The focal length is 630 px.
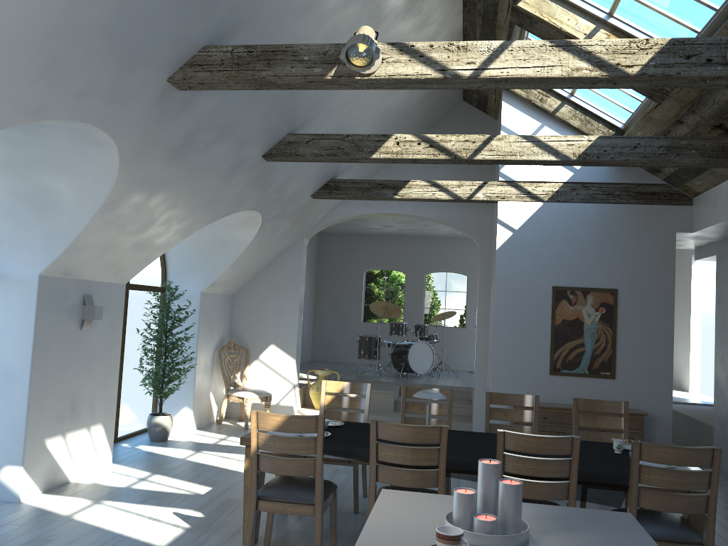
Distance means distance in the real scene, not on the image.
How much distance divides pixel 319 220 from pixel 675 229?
4669mm

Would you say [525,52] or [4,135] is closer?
[525,52]

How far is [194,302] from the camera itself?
8.27 metres

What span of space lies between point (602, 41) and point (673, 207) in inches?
168

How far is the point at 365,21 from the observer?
208 inches

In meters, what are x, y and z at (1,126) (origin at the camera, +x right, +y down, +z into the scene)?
(-2.02, -0.82, 3.50)

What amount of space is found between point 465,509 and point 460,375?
10.7 m

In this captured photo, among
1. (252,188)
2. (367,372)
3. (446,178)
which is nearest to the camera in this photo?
(252,188)

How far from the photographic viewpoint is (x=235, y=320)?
939cm

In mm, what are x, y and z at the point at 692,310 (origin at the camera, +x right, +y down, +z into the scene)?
(6111, 694, 11718)

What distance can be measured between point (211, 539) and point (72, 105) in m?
3.02

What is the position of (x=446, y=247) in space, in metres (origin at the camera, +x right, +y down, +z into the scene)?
(1.84, -0.57, 14.13)

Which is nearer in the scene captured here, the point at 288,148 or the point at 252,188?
the point at 288,148

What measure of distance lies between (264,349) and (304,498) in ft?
18.0

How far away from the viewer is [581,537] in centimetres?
226

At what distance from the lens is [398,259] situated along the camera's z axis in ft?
46.9

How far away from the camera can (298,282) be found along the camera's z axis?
9.28 m

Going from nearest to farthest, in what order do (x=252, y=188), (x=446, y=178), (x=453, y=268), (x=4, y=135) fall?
(x=4, y=135)
(x=252, y=188)
(x=446, y=178)
(x=453, y=268)

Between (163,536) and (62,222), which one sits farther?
(62,222)

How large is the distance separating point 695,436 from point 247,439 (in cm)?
665

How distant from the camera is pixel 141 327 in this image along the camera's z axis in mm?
7821

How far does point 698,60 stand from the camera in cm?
363

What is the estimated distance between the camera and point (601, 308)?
290 inches
